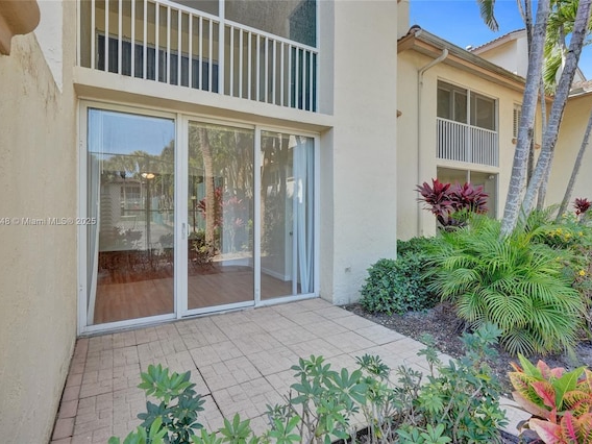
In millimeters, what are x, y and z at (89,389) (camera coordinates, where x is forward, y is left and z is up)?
(2804, 1861, -1504)

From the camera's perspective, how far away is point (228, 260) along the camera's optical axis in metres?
4.91

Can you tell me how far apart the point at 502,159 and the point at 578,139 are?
467 cm

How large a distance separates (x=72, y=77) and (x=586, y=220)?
8.75m

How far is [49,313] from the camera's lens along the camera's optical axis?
7.04 ft

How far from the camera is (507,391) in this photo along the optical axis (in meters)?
2.91

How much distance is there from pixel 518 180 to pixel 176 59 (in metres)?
5.29

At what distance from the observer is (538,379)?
188 centimetres

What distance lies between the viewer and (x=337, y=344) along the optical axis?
3744 millimetres

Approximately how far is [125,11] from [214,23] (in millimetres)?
1273

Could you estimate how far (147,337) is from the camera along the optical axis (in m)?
3.86

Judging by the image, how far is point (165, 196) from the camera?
4.37 m

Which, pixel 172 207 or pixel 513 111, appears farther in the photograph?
pixel 513 111

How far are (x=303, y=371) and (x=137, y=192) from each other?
11.8ft

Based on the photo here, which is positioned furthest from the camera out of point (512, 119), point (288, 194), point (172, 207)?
point (512, 119)

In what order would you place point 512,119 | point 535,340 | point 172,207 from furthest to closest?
point 512,119 > point 172,207 > point 535,340

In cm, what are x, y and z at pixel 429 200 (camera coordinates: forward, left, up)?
(581, -249, 40)

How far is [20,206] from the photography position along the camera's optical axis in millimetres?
1554

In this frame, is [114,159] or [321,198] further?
[321,198]

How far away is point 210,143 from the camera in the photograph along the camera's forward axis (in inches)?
182

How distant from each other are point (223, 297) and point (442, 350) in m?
3.11

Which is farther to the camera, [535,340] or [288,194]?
[288,194]

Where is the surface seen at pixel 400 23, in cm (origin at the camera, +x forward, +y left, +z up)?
(780, -262, 496)
